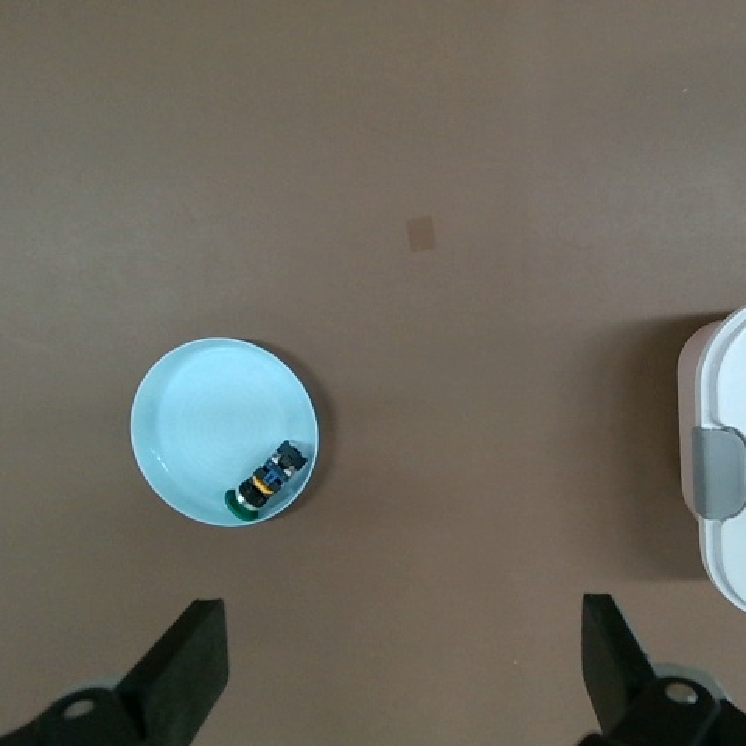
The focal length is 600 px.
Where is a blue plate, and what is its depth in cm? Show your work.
Position in the image: (218, 403)
Endpoints: (224, 339), (224, 526)
Apparent size = 526 - 339 = 187 px
Physical size ≈ 18.2 cm
Distance = focal length × physical size / apparent size = 600 × 18.2 / 187 = 58.4 cm
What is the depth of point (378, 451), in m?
0.59
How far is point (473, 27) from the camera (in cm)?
53.4
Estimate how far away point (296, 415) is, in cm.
58.3
